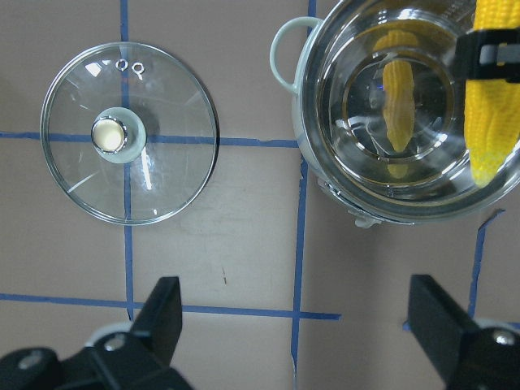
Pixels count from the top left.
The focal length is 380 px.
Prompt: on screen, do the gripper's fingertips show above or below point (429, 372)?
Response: above

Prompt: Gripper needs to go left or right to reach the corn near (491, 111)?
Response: right

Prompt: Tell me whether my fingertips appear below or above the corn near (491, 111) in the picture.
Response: below

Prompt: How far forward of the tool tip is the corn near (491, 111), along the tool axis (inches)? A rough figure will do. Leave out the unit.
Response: 5

